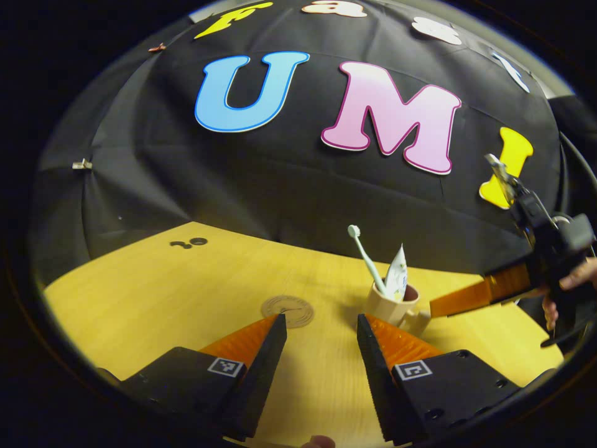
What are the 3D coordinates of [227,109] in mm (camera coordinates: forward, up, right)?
(431, 346, -205)

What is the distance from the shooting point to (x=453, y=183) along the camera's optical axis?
408mm

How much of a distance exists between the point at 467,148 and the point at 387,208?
0.32 m

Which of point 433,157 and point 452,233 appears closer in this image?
point 433,157

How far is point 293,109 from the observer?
41.6cm

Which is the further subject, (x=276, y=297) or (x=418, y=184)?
(x=418, y=184)

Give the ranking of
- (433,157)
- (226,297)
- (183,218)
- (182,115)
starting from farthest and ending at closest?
(183,218), (182,115), (433,157), (226,297)

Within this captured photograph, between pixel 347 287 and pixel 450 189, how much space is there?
404 mm

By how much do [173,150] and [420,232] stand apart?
80.3 cm

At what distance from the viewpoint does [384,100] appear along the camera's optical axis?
1.204ft

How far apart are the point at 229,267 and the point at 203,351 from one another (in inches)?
13.80

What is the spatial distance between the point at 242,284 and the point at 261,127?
0.42 m

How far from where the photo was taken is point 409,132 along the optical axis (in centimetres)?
38.7

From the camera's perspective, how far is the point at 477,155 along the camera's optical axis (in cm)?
35.8

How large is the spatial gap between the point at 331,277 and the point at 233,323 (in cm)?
26.7

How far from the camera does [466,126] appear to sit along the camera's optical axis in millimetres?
337

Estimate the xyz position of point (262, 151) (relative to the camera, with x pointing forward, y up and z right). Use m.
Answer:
(0.478, 0.211, -0.099)

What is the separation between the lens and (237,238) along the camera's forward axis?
0.60 m

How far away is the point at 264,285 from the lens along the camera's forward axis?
1.250 feet

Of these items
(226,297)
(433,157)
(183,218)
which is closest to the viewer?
(226,297)

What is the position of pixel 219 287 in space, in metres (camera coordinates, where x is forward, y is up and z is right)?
(0.342, -0.134, -0.155)

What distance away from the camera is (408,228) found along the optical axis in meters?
0.48

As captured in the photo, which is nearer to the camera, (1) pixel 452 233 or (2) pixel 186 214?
(1) pixel 452 233
